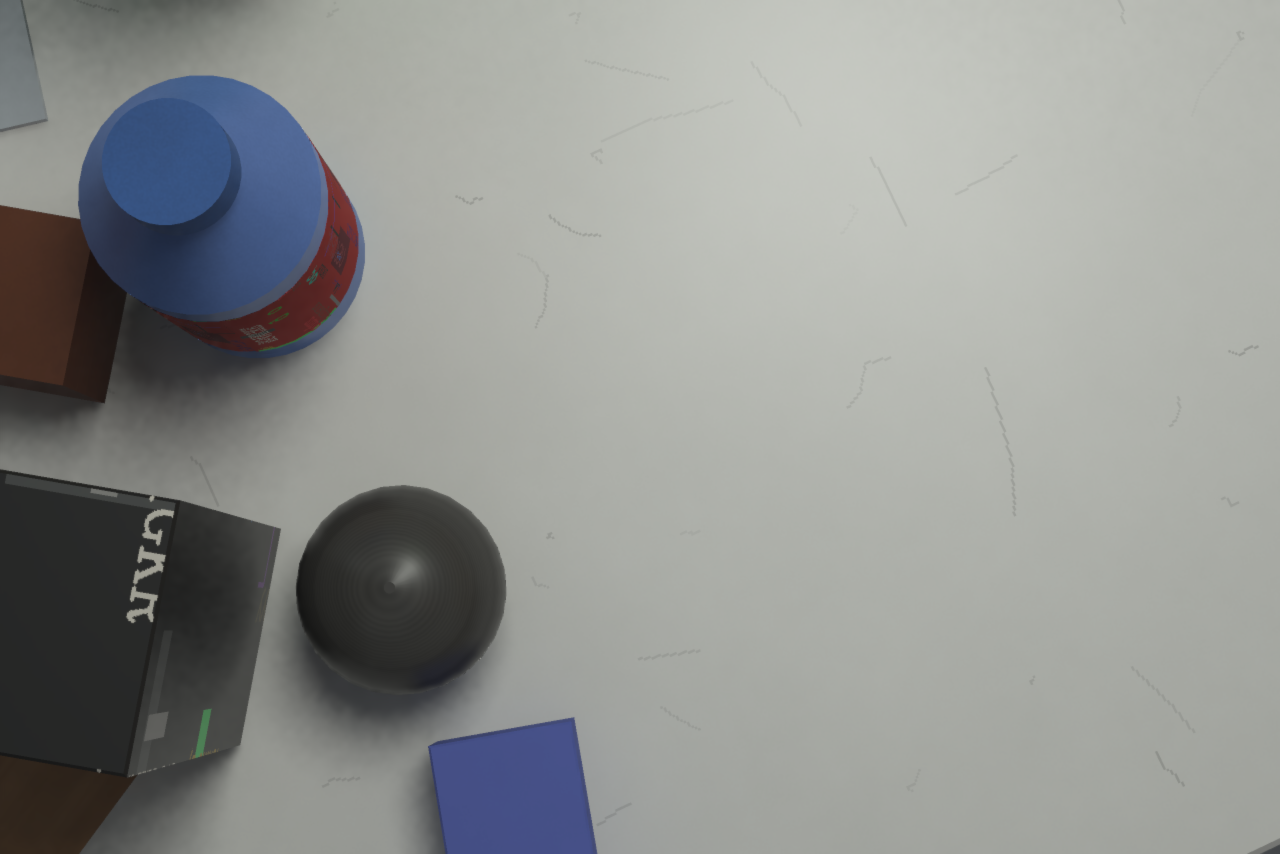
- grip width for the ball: 5.5 centimetres
